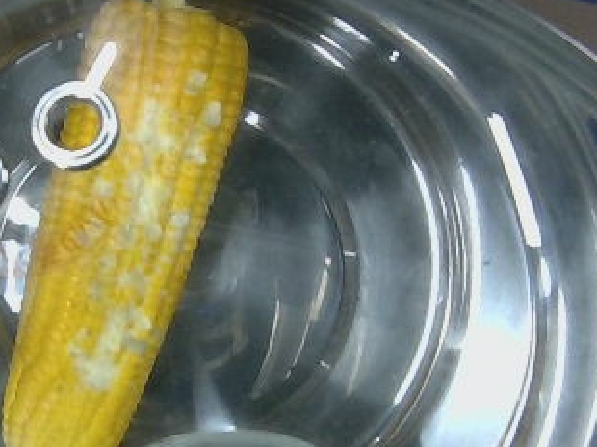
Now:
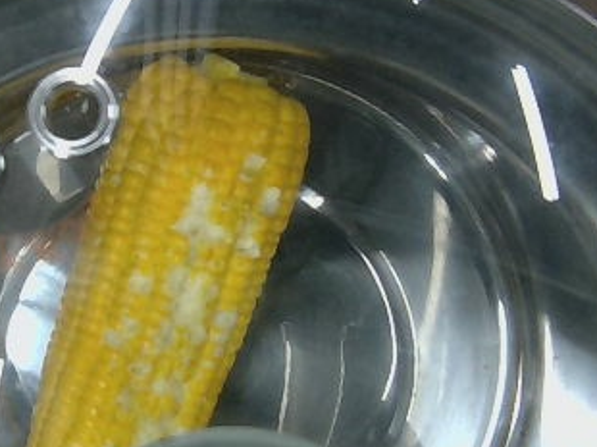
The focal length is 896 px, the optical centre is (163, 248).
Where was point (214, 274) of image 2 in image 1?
[166, 177]
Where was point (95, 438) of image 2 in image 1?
[70, 327]
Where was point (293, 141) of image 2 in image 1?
[231, 61]
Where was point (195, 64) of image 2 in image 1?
out of view
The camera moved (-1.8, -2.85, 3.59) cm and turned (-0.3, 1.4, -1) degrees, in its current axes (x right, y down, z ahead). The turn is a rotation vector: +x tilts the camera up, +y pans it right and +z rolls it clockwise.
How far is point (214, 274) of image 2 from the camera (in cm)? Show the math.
Same point in image 1: (166, 177)
Lens distortion: small
Corrected for the turn = (166, 177) rotated by (0.3, -1.4, 1) degrees = (145, 172)
Shift in y = 172 - 274 = -102 px
Pixels from centre = 172 - 248 = -76 px
Depth = (focal length * move down - pixels from centre * move ahead) / shift = (896 * (-2.85) - (-76) * 3.59) / (-102) = (-2553.6 - (-272.84)) / (-102) = -2280.76 / (-102) = 22.4 cm
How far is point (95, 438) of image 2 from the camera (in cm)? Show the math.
Same point in image 1: (70, 327)
Lens distortion: small
Corrected for the turn = (70, 327) rotated by (0.3, -1.4, 1) degrees = (47, 321)
Shift in y = 321 - 438 = -117 px
Pixels from centre = 321 - 248 = 73 px
Depth = (focal length * move down - pixels from centre * move ahead) / shift = (896 * (-2.85) - 73 * 3.59) / (-117) = (-2553.6 - 262.07) / (-117) = -2815.67 / (-117) = 24.1 cm
